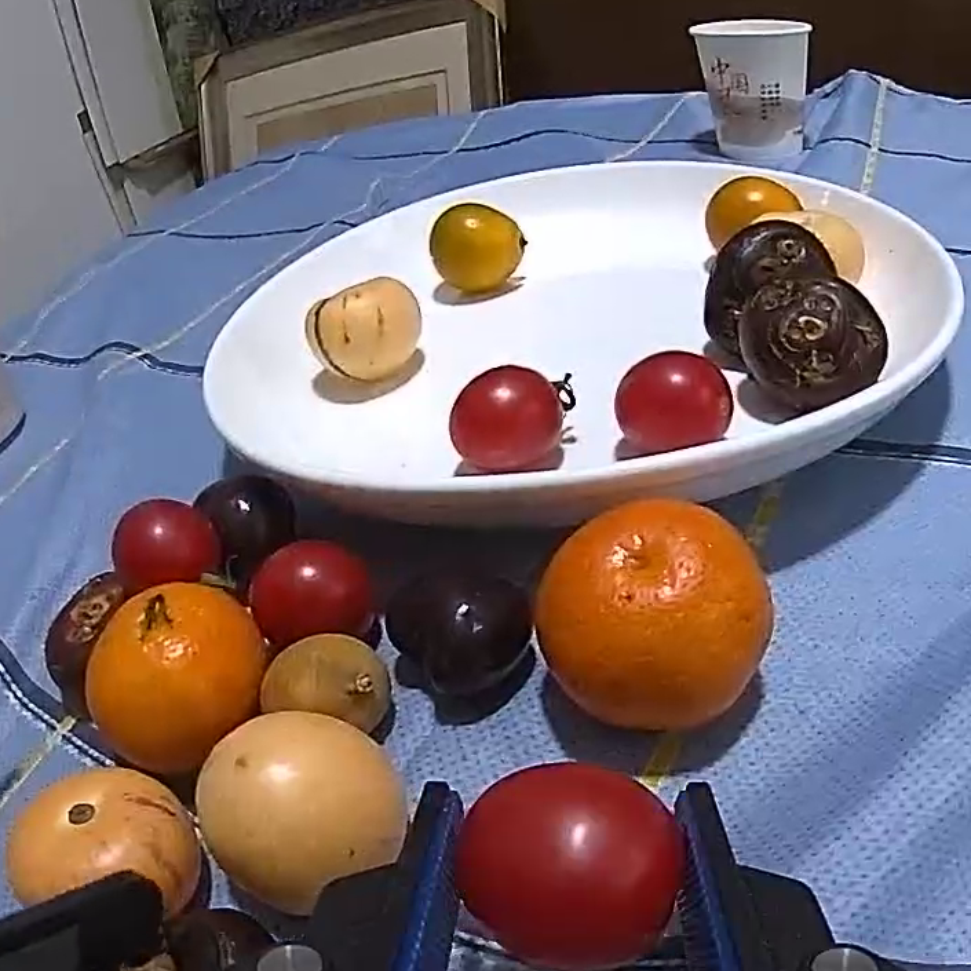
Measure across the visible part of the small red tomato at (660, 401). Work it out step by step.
Actual span ≈ 3.1 cm
Endpoints: (615, 412), (729, 387)
Apparent span = √((729 - 615)² + (412 - 387)²) = 117 px
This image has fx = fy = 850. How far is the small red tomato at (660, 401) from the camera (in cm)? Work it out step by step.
Depth = focal length × actual span / apparent span = 850 × 3.1 / 117 = 22.5 cm
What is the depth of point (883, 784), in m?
0.156
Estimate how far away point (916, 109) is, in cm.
50.9
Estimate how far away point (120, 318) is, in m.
0.423
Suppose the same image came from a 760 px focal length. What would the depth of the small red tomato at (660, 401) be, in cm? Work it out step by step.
Depth = focal length × actual span / apparent span = 760 × 3.1 / 117 = 20.1 cm
